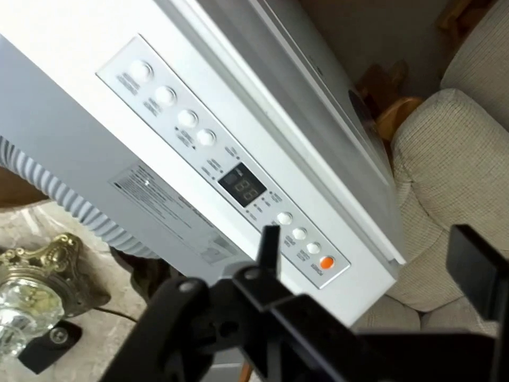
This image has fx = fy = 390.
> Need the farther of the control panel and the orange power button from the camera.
The orange power button.
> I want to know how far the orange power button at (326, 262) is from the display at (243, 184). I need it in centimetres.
13.4 cm.
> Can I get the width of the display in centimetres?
3.7 cm.
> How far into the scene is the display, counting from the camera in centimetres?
36.5 cm.
